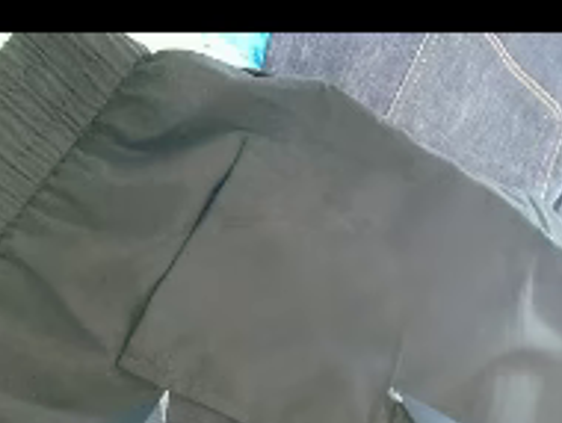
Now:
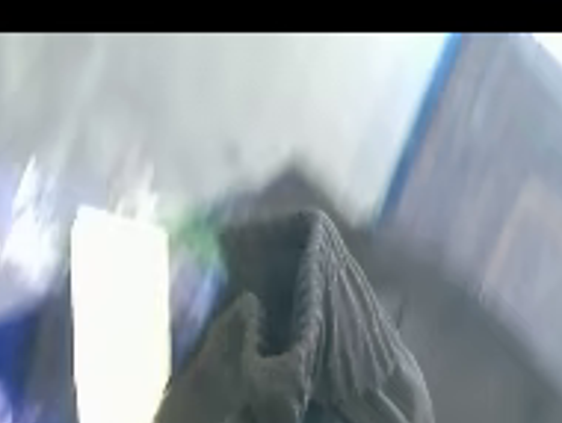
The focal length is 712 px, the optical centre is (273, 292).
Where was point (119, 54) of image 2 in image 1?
out of view
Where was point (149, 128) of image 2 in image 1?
out of view
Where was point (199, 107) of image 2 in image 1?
out of view
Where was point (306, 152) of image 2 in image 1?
out of view
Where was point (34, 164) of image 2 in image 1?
out of view
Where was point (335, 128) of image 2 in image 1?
out of view
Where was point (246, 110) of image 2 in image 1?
out of view
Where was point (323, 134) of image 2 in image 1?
out of view
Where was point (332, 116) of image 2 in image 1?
out of view
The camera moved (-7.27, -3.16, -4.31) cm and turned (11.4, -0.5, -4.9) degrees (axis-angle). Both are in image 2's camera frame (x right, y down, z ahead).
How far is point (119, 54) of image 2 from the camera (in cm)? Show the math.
Match in image 1: out of view, so can't triangulate
Depth ≈ 39.5 cm
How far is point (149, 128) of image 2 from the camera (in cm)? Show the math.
Match in image 1: out of view, so can't triangulate
Depth ≈ 39.6 cm
